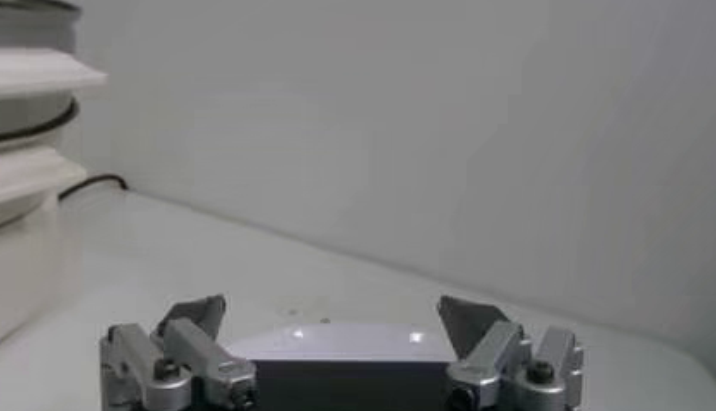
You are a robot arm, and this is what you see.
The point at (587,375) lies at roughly fifty centimetres from the camera.
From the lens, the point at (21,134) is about thirty-one centimetres away.
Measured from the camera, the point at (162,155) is sixty-five centimetres away.
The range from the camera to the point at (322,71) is fifty-eight centimetres.
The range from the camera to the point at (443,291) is sixty centimetres.
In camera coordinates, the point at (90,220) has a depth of fifty-eight centimetres.
